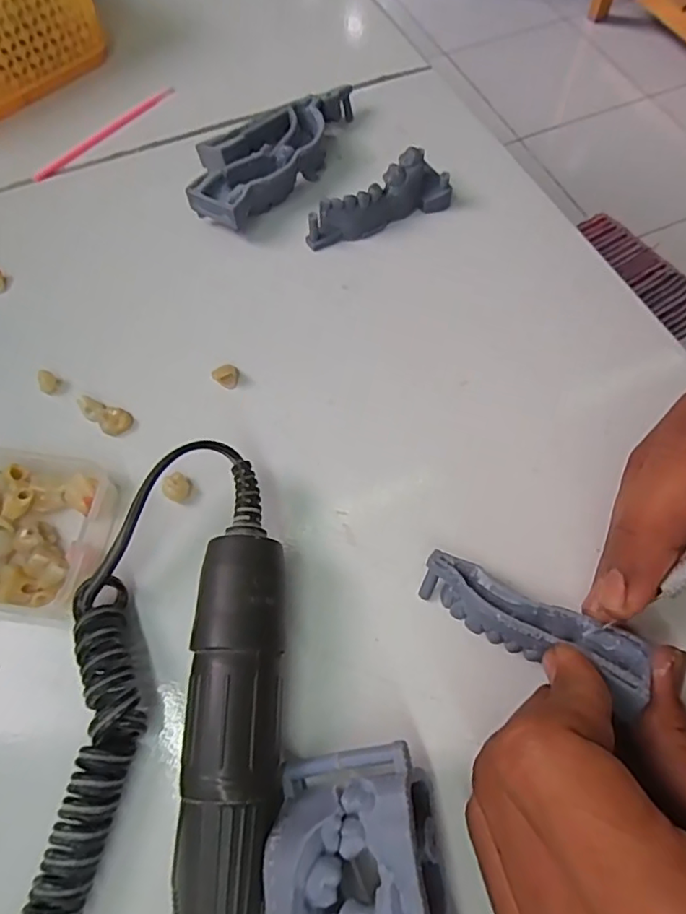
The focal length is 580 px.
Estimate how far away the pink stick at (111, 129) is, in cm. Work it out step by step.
Opposite edges: (34, 181), (171, 88)
Real span ≈ 8.9 cm
Apparent span = sqrt((171 - 34)^2 + (181 - 88)^2) = 166 px
Distance from the camera = focal length * real span / apparent span = 580 * 8.9 / 166 = 31.1 cm
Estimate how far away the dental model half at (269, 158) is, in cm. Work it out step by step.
Opposite edges: (186, 194), (352, 118)
Real span ≈ 9.1 cm
Apparent span = sqrt((352 - 186)^2 + (194 - 118)^2) = 183 px
Distance from the camera = focal length * real span / apparent span = 580 * 9.1 / 183 = 28.8 cm
